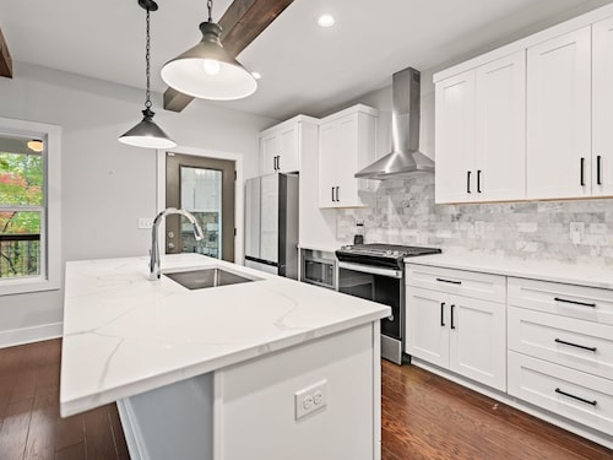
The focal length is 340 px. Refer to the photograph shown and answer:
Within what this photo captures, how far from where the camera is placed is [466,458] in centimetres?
173

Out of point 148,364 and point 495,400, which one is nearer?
point 148,364

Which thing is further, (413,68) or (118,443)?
(413,68)

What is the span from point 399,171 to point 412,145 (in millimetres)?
408

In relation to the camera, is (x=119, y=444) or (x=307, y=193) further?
(x=307, y=193)

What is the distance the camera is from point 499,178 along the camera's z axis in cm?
247

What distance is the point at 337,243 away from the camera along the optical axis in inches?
170

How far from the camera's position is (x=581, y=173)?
6.74 ft

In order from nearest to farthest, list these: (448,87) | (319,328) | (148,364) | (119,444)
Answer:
(148,364), (319,328), (119,444), (448,87)

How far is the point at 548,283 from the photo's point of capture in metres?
1.96

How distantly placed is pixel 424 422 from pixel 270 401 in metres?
1.51

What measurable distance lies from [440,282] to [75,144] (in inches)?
146

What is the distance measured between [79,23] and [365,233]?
325 centimetres

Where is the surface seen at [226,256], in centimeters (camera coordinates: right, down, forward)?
(-106, 35, 448)

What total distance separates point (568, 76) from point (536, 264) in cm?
125

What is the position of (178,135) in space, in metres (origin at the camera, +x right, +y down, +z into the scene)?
(-1.53, -1.13, 4.03)

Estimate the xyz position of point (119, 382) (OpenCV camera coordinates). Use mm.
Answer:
(-389, 317, 714)

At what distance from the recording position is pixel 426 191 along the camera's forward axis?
10.8ft

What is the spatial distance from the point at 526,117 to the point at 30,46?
404cm

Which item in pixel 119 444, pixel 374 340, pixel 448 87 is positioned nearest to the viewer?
pixel 374 340

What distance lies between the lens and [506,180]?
2.43 metres

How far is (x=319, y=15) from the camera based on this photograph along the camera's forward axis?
2.41 metres

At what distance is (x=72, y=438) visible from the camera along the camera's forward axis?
1925mm
